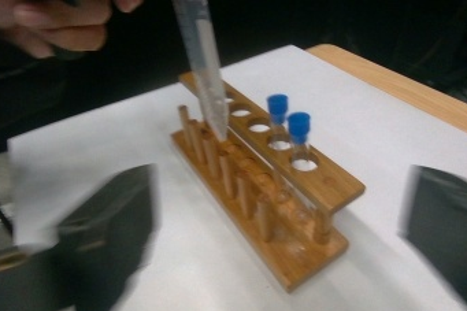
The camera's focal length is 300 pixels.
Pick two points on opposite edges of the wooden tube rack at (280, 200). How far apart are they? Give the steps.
Actual size ≈ 15.3 cm
Edge pixels: (232, 116), (338, 255)
Size in the image = √((338 − 232)² + (255 − 116)²) = 175 px
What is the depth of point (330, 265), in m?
0.256
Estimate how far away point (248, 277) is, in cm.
25.3
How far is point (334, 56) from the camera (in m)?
0.592
